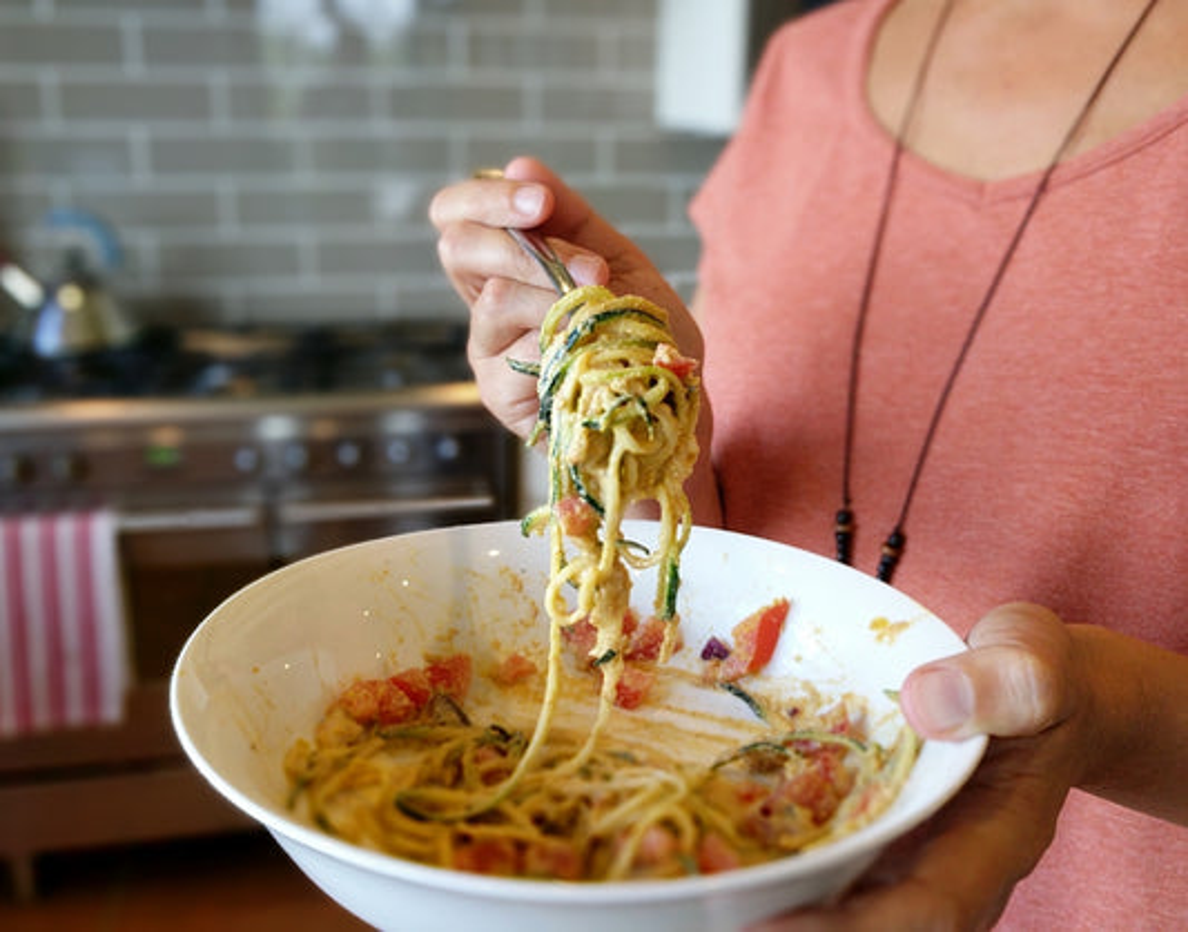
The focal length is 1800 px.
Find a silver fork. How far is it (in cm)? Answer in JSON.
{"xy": [536, 246], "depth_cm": 51.8}
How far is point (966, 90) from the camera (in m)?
0.601
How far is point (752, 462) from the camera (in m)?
0.591
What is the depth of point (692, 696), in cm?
50.8
